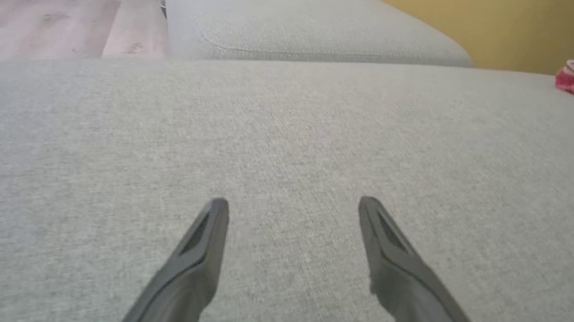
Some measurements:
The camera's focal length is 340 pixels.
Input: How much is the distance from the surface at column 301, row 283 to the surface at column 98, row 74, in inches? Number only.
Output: 9.2
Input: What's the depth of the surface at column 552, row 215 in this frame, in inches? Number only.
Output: 7.1
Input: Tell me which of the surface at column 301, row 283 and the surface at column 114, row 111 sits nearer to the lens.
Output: surface at column 301, row 283
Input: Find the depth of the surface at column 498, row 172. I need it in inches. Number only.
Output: 8.1
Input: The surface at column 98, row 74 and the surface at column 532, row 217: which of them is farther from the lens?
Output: surface at column 98, row 74
